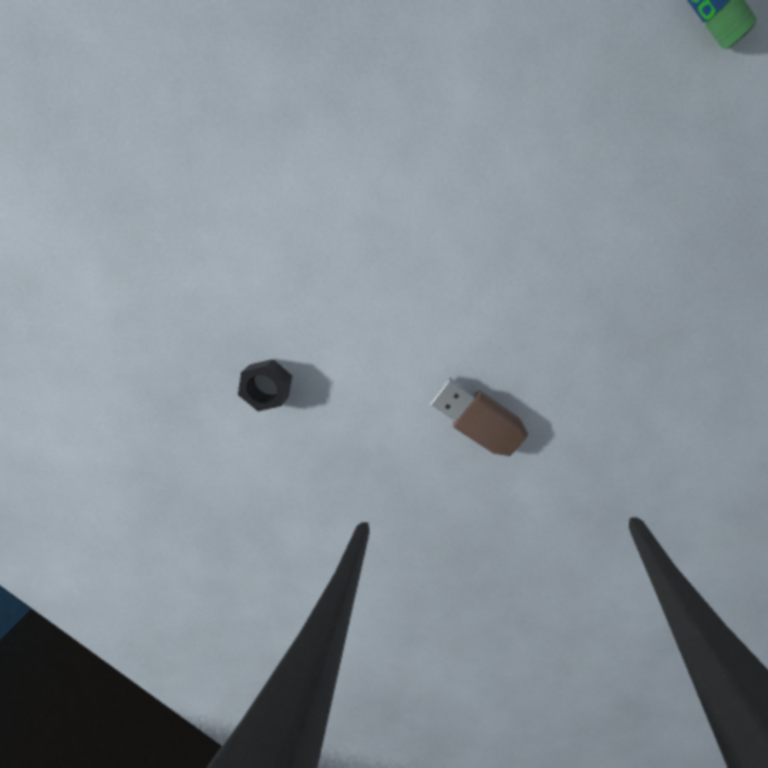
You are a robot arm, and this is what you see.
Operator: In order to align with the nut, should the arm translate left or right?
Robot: left
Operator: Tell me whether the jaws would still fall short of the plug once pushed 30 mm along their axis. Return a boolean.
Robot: true
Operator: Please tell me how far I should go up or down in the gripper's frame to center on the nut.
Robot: 4 mm up
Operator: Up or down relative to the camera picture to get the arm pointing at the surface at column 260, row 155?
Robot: up
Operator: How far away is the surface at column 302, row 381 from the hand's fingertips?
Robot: roughly 102 mm
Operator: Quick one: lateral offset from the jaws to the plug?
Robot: 2 mm to the left
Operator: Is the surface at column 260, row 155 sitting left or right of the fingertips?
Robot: left
